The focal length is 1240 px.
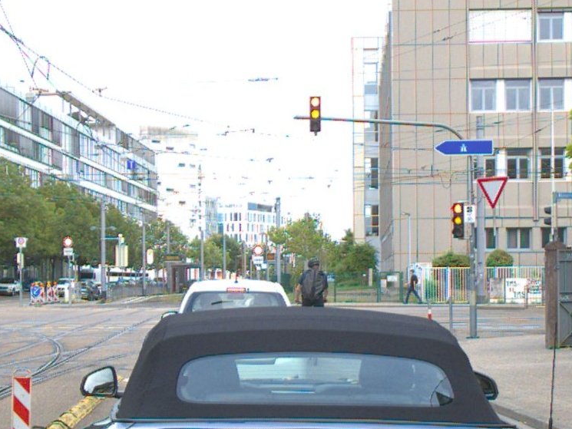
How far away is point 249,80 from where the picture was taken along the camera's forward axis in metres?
27.4

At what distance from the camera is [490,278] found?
69.1 meters

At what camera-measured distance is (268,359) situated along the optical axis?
4505 millimetres

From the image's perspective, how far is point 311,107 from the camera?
29.5m

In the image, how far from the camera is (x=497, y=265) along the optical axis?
228 feet

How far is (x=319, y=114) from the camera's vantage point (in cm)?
2960

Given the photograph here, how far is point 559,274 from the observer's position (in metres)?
23.5

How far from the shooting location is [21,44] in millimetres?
20895
